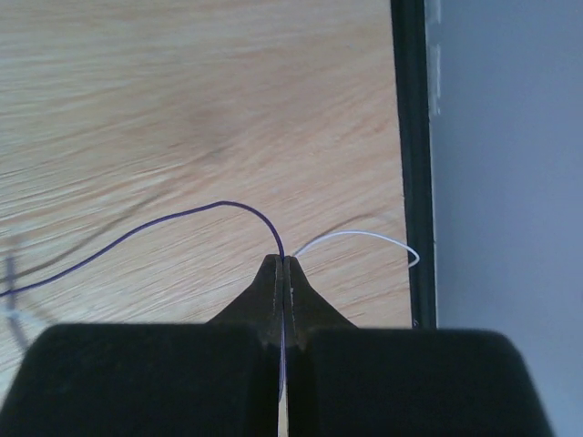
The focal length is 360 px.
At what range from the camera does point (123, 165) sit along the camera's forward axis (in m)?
0.165

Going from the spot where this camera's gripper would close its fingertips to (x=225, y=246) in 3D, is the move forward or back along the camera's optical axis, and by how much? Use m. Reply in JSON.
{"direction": "forward", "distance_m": 0.053}

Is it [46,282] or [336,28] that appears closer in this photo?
[46,282]

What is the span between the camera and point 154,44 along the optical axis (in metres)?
0.154

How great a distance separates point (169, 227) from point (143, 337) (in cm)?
16.0

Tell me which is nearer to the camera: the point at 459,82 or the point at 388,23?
the point at 388,23

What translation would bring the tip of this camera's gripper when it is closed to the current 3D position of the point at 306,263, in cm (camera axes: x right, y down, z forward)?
(1.4, 1.0, 8.3)

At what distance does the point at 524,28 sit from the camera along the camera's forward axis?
0.211 m

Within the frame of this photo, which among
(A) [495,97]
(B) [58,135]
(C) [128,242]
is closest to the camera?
(B) [58,135]

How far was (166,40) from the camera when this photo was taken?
0.155m

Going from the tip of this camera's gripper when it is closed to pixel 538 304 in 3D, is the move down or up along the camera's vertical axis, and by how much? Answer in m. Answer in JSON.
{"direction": "down", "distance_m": 0.047}

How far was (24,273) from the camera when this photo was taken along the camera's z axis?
161 mm

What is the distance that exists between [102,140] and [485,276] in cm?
31.2

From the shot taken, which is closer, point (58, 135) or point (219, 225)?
point (58, 135)

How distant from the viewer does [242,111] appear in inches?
7.11

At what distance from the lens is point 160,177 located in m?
0.174

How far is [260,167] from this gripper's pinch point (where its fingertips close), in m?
0.067

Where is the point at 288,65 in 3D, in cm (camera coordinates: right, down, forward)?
(-0.3, -8.0, 18.3)

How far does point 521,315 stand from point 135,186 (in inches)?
12.20

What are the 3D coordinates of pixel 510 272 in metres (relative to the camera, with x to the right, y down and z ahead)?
(0.177, 0.042, 0.290)

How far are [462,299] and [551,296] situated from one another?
9.7 cm

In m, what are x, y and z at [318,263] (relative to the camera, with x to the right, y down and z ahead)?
(0.016, 0.028, 0.236)

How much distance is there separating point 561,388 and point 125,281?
33.8cm

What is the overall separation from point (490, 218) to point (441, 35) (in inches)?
5.77

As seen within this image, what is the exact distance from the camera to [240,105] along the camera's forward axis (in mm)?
179

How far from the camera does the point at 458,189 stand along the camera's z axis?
1.004ft

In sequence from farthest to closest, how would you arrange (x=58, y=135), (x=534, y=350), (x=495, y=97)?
1. (x=534, y=350)
2. (x=495, y=97)
3. (x=58, y=135)
